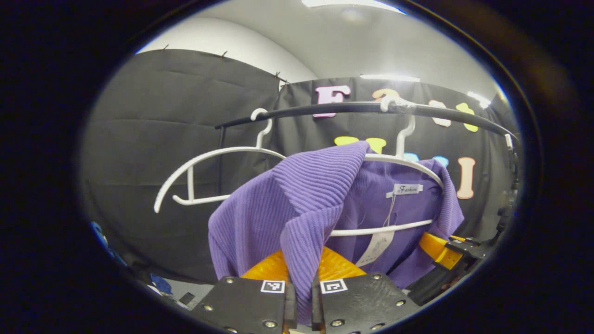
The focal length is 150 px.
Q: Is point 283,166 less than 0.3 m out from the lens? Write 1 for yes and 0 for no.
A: 1
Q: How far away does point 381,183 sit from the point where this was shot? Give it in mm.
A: Its depth is about 163 mm.
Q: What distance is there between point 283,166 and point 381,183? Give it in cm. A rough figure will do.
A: The distance is about 12 cm.
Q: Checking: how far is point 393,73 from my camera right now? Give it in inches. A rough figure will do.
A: The camera is 69 in from point 393,73.
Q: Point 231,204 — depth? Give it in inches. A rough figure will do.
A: 5 in.
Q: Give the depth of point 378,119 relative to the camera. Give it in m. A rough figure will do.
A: Its depth is about 0.83 m.
